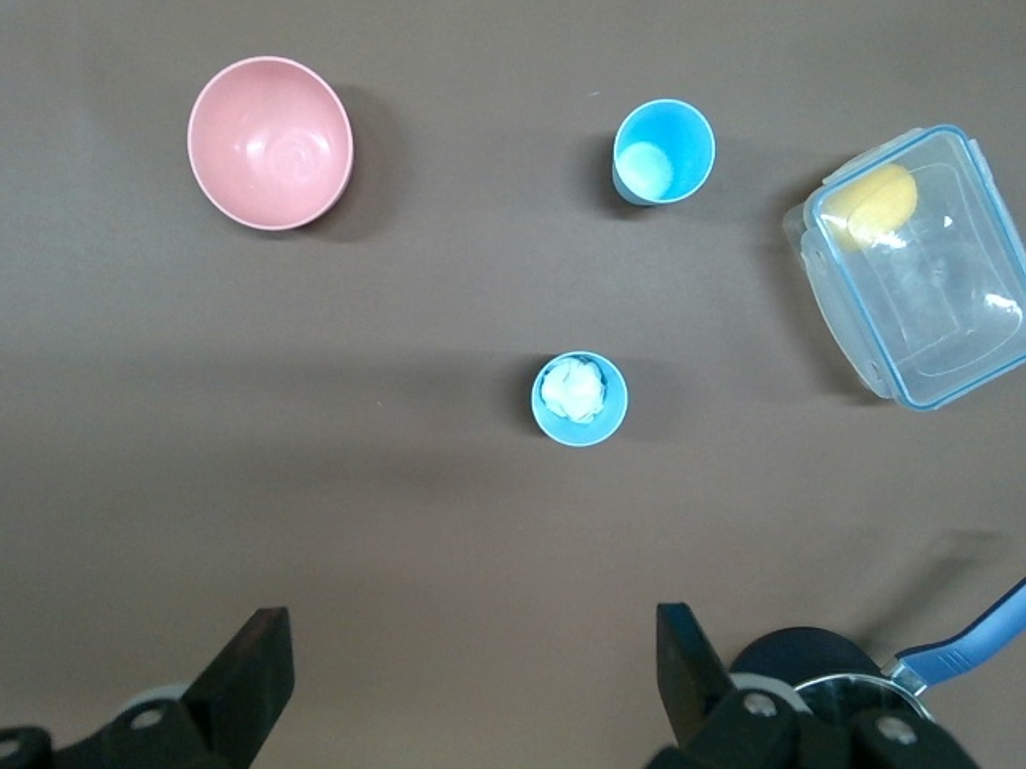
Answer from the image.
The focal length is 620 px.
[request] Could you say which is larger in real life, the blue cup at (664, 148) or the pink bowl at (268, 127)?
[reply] the pink bowl
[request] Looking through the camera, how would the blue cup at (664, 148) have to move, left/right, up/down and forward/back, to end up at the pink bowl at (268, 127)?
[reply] left by 0.338 m, up by 0.018 m, back by 0.002 m
